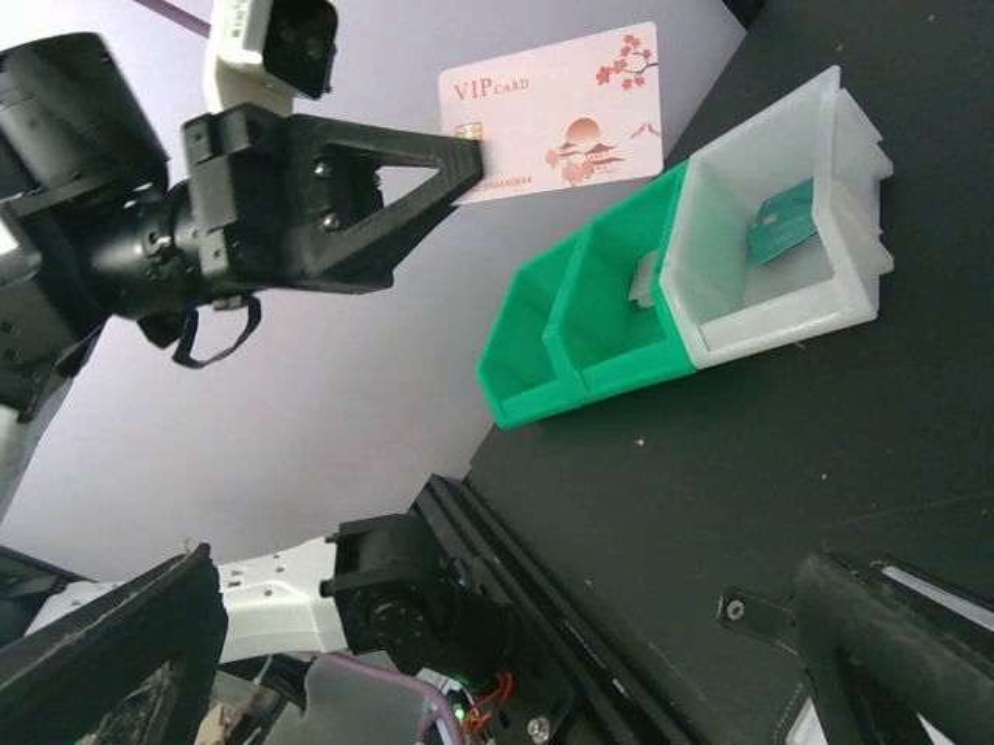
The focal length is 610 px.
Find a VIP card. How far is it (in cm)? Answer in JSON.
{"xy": [555, 114], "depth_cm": 22.6}
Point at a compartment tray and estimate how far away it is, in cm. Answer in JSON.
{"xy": [590, 334], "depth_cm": 53.6}
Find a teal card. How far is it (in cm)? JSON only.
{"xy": [783, 227], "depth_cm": 45.8}
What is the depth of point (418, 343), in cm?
72.4
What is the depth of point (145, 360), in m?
0.63
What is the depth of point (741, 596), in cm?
30.4
